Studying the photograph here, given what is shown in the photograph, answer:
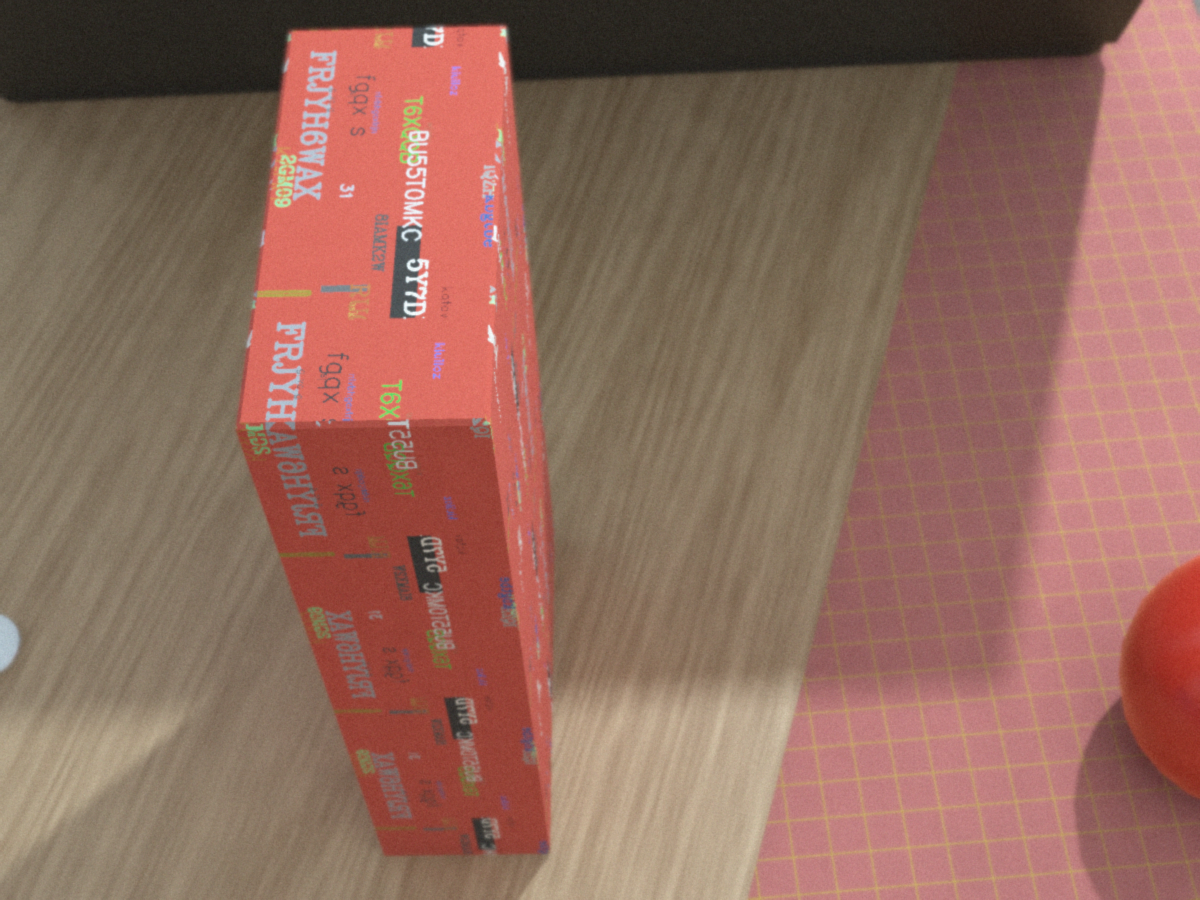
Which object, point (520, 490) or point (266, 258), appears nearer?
point (266, 258)

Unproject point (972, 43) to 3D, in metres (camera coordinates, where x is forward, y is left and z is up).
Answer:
(0.539, -0.113, 0.123)

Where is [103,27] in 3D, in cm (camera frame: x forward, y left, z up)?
(50.5, 14.1, 12.0)

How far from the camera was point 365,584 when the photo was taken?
0.307 meters

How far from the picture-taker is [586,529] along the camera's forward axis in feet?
1.513

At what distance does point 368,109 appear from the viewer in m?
0.304

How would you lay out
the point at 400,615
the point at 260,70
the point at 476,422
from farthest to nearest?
the point at 260,70
the point at 400,615
the point at 476,422

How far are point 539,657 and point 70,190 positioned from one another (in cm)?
24.2

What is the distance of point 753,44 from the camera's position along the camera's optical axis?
1.751 ft

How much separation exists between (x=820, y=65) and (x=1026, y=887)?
262 millimetres

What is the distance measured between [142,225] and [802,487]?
21.0 cm

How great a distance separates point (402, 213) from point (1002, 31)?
0.979 ft

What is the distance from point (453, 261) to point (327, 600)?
6.7cm

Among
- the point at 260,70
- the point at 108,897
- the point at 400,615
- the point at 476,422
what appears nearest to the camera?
the point at 476,422

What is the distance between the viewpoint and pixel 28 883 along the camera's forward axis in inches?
16.22

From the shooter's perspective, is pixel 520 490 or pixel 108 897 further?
pixel 108 897

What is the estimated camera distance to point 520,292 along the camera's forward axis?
1.123 feet

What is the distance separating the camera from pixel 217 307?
50.6 centimetres

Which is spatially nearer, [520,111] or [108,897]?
[108,897]

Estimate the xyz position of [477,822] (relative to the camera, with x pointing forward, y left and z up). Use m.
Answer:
(0.396, 0.027, -0.083)

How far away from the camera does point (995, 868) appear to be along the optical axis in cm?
40.9

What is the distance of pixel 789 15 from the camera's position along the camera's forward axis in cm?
51.5

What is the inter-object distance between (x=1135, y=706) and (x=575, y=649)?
13.3 centimetres
